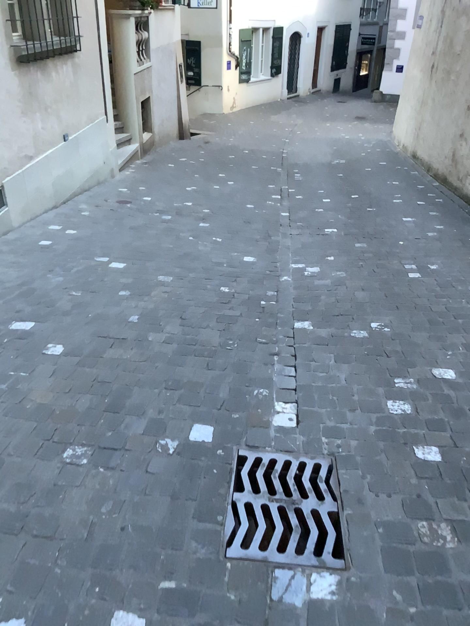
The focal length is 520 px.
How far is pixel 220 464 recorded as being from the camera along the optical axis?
6.38ft

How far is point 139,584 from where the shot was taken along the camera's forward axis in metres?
1.45

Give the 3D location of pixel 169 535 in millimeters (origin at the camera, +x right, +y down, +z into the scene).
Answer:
(-201, 710, 1620)

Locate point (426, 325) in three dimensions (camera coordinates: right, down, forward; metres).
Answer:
(1.14, 0.11, 3.10)

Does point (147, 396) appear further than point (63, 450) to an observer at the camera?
Yes

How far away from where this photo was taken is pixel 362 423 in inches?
86.3

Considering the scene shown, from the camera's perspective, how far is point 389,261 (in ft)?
13.9

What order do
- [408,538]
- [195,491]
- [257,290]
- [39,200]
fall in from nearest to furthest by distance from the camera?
[408,538] → [195,491] → [257,290] → [39,200]

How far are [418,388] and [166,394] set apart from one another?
1.16 meters

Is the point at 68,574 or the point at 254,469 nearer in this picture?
the point at 68,574

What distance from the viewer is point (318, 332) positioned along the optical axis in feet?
9.91

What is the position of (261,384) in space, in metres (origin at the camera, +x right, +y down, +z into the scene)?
(0.13, 0.37, 2.47)

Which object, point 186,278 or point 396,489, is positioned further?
point 186,278

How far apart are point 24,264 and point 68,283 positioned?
0.56 m

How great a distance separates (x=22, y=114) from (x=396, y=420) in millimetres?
4138

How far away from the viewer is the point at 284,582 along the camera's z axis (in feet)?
4.89

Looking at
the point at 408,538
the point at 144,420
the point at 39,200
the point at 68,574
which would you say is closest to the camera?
the point at 68,574

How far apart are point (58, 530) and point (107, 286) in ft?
6.86

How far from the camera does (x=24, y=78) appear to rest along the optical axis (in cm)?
463

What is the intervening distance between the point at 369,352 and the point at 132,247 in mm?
2327

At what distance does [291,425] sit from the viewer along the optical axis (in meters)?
2.18

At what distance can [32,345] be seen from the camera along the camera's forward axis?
8.79 ft

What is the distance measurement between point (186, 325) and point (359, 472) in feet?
4.63
